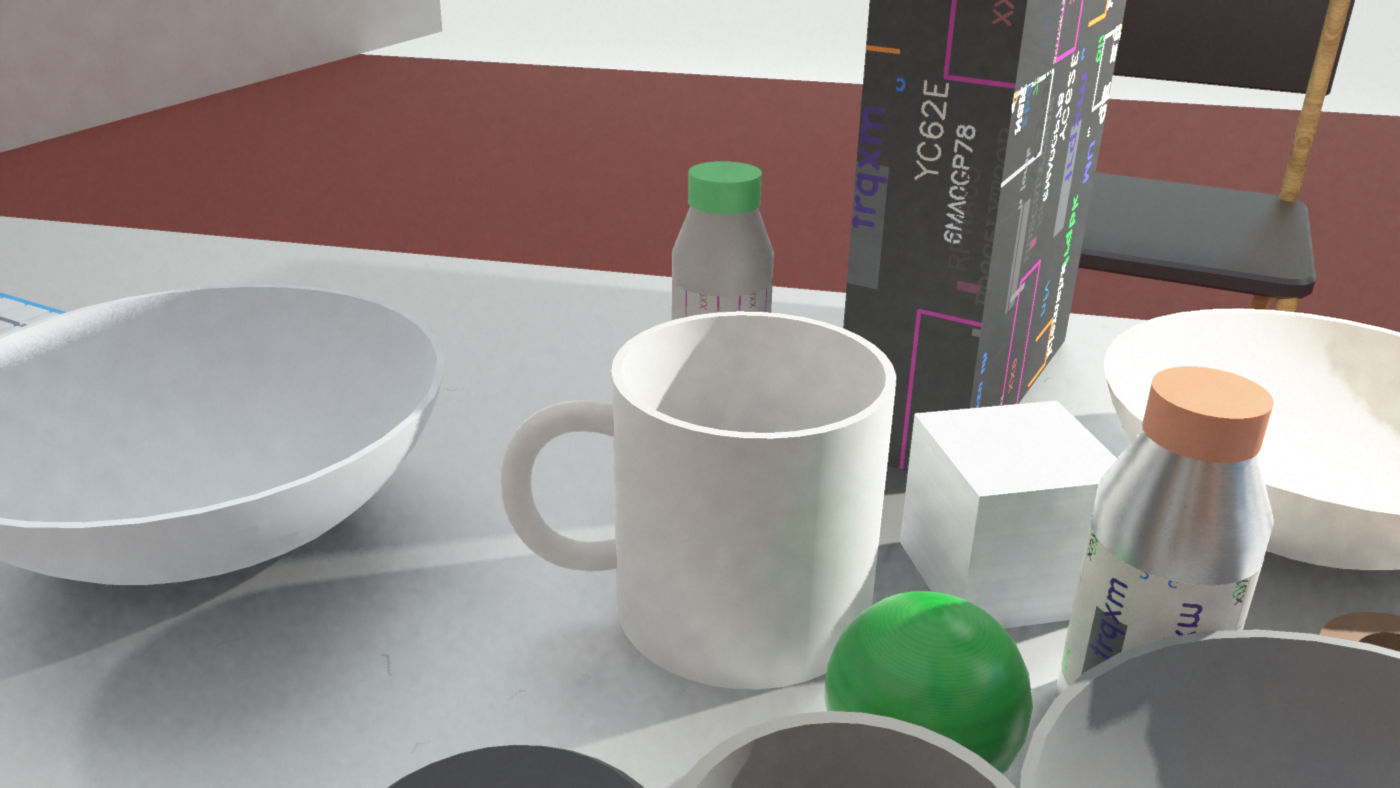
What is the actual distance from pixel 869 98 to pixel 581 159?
130.31 inches

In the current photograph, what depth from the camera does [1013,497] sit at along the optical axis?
0.363 metres

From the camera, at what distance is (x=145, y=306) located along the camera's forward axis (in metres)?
0.489

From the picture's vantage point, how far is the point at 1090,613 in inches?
12.83

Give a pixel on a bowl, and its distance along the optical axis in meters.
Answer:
[202,427], 0.486 meters

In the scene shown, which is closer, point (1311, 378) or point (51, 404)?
point (51, 404)

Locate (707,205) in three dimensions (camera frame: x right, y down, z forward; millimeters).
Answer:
(3, -76, 460)

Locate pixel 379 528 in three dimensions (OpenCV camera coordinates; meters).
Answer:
(-0.122, 0.051, 0.436)

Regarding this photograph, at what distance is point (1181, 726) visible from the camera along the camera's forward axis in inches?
12.02

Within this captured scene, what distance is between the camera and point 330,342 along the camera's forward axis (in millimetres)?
497

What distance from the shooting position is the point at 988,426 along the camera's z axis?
0.400m

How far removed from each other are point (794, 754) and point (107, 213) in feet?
11.047

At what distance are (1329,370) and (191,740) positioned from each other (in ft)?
1.537

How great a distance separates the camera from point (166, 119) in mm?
4000

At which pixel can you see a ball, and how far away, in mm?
(935, 672), 293 mm

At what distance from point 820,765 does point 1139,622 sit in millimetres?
137

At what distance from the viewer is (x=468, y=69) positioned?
15.756ft

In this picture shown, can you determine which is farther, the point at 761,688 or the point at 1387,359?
the point at 1387,359

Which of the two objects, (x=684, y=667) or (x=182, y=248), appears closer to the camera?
(x=684, y=667)
